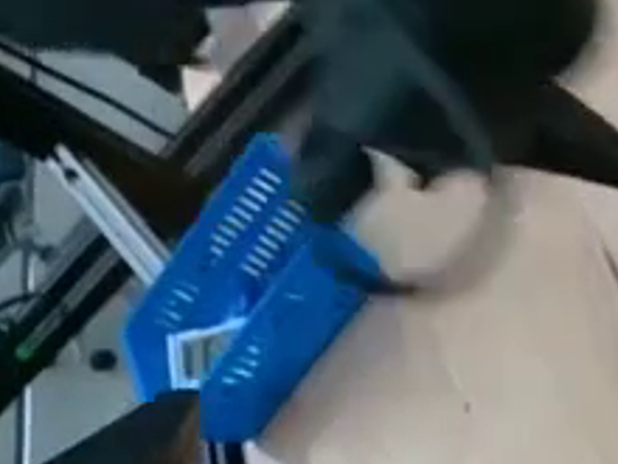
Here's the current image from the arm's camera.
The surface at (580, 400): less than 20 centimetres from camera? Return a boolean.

false

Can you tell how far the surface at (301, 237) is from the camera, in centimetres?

53.5 centimetres

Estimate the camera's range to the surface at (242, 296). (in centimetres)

54.4 centimetres

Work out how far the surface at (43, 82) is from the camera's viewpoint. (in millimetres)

625 millimetres

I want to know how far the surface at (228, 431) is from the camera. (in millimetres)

493 millimetres

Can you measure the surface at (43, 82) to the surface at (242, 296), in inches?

8.3 inches

